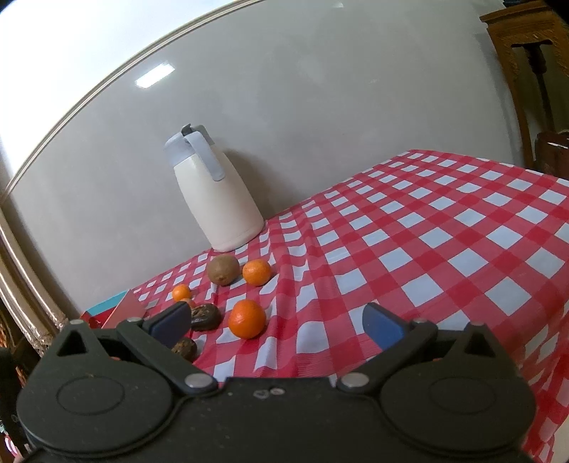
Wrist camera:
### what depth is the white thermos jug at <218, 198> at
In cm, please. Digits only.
48.7

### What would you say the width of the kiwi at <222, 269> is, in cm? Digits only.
5.2

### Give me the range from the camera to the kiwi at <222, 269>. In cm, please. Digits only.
38.5

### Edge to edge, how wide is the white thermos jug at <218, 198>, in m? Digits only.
0.115

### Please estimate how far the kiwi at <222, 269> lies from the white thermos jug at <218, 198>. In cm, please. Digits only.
16.2

